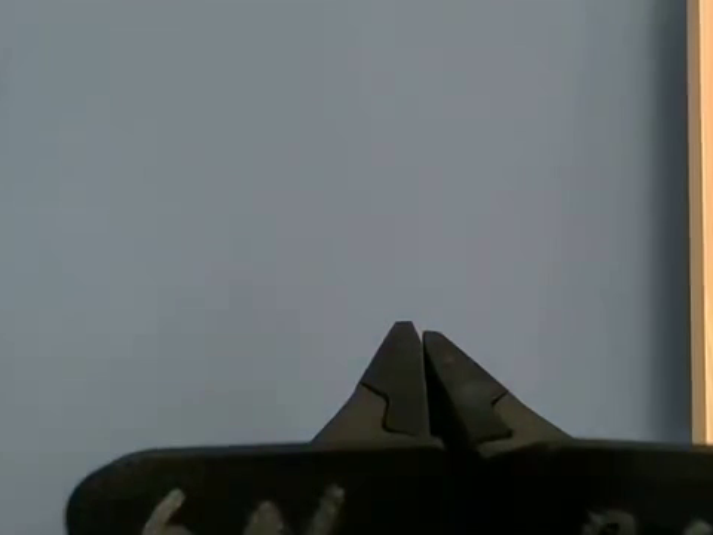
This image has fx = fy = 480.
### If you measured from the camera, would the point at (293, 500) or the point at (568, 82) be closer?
The point at (293, 500).

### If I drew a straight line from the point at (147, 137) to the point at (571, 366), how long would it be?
Around 322 millimeters.

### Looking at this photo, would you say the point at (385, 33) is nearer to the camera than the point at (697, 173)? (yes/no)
No.

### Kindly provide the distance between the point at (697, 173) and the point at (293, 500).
Around 342 millimeters.

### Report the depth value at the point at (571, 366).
Around 307 millimeters.

